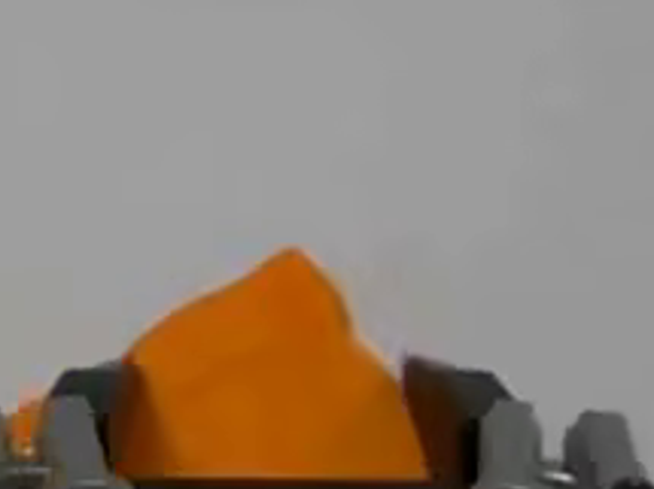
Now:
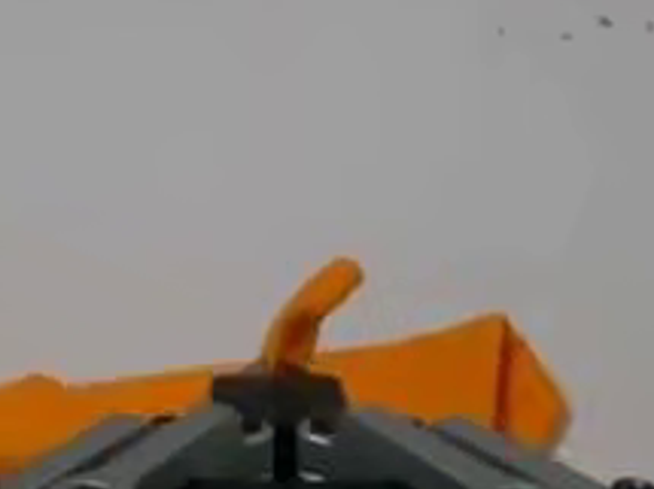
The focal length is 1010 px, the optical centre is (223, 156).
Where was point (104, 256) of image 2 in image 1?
out of view
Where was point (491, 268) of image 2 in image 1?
out of view
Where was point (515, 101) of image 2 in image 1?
out of view
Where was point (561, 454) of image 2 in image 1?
out of view
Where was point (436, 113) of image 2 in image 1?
out of view
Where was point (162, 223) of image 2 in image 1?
out of view
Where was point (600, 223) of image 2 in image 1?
out of view
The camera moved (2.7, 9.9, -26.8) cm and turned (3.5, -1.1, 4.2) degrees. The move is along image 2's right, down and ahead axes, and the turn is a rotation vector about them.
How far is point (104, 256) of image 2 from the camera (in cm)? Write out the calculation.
Match in image 1: out of view, so can't triangulate
Depth ≈ 42.0 cm
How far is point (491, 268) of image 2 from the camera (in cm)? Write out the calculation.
Match in image 1: out of view, so can't triangulate
Depth ≈ 38.2 cm
